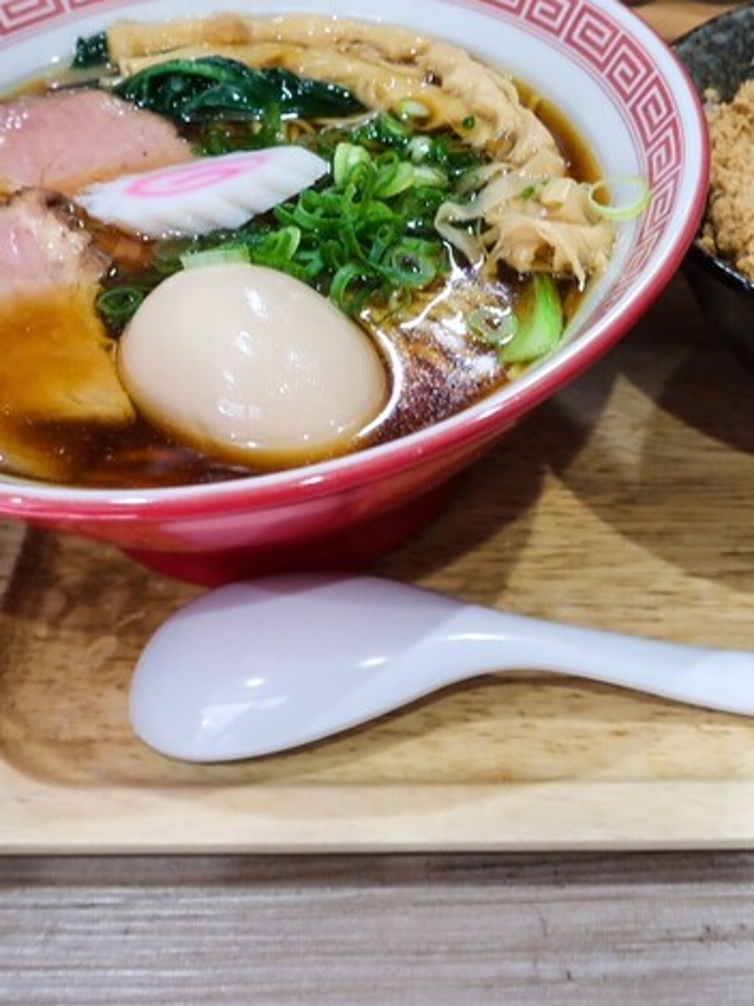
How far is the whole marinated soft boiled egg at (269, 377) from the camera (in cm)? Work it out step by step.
Edge pixels: (117, 363), (384, 363)
Real size ≈ 5.7 cm
Apparent size = 384 - 117 = 267 px
Focal length ≈ 1380 px
Depth = focal length * real size / apparent size = 1380 * 5.7 / 267 = 29.5 cm
